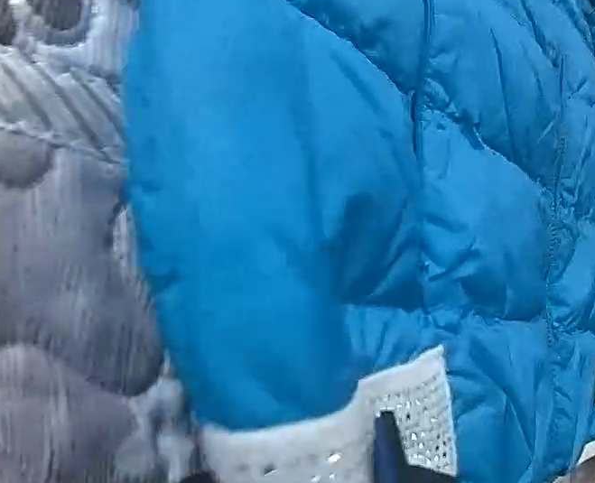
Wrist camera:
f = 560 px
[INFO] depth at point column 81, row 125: 9.2 centimetres
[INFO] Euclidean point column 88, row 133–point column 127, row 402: 5.2 centimetres
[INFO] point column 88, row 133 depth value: 9.3 centimetres
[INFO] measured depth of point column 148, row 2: 9.6 centimetres
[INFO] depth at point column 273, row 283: 9.4 centimetres
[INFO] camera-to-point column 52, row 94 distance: 8.6 centimetres
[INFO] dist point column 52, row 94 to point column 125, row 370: 5.3 centimetres
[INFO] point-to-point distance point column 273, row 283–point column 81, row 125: 4.4 centimetres
